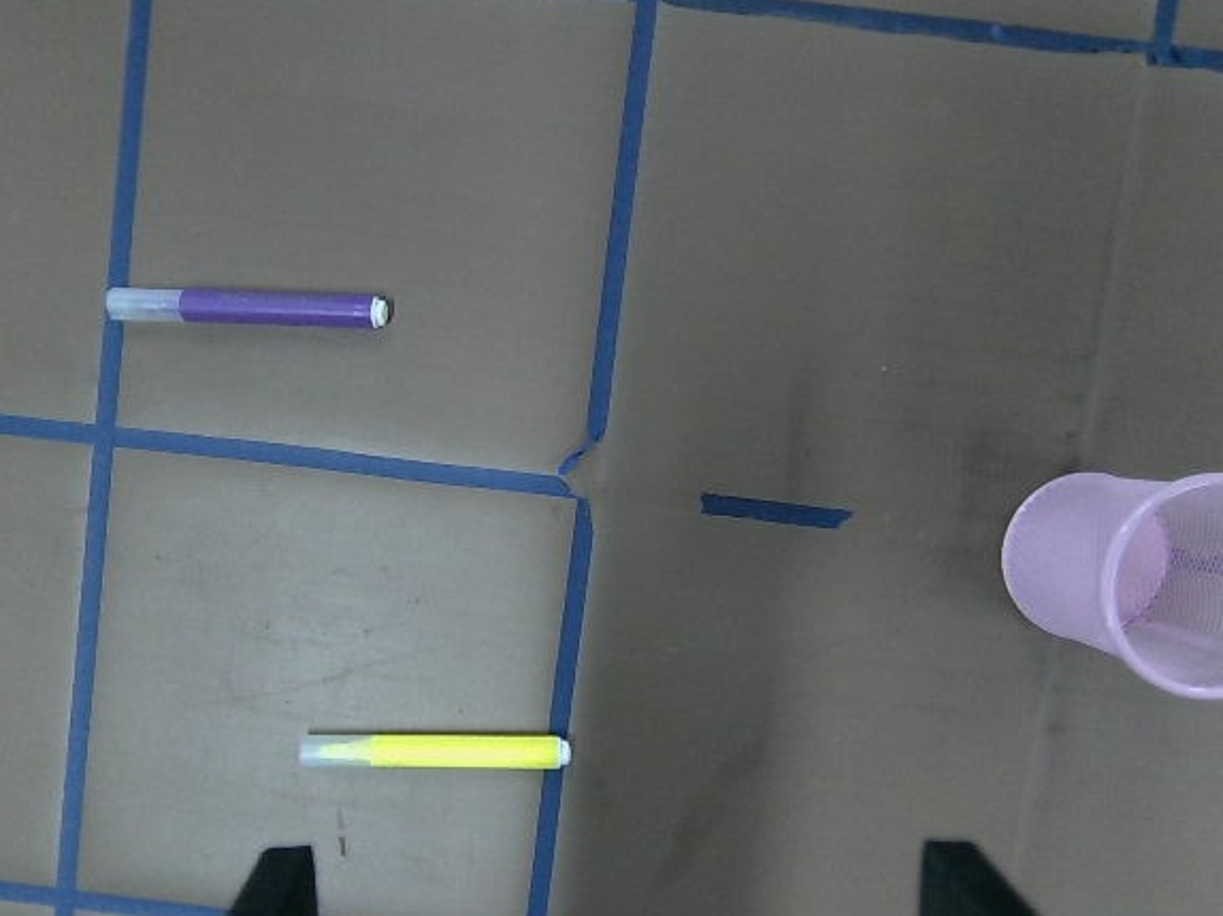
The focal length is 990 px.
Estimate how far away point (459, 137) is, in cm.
47.2
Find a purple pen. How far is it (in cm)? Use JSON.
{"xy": [126, 303], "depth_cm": 47.1}
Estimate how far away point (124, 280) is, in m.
0.478
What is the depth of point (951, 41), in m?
0.467
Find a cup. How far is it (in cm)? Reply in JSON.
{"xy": [1111, 561], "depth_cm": 38.7}
